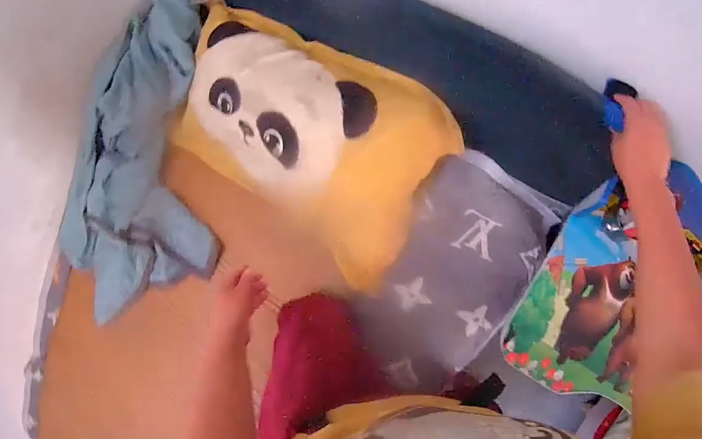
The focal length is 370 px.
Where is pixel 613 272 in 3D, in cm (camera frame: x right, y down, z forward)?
(55.5, 11.2, 63.5)

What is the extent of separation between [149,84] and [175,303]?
1.941 ft

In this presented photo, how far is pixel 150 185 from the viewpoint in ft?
2.95

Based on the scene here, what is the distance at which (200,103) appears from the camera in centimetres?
81.0

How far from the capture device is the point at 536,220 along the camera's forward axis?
75.5 cm

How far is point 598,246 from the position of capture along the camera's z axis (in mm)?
647

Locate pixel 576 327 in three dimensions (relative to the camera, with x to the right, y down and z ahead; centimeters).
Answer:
(47.0, 22.8, 64.6)

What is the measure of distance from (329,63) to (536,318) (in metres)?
0.68

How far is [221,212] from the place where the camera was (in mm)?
879

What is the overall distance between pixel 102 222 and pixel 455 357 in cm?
106.1

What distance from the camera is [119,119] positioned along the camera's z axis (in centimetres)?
85.6

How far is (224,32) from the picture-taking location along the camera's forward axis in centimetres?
76.5

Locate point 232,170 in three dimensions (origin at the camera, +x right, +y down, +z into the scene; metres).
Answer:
(-0.277, -0.114, 0.830)

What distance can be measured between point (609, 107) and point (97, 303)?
1405 mm

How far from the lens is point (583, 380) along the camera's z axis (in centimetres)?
61.6

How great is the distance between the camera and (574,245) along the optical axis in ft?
2.17
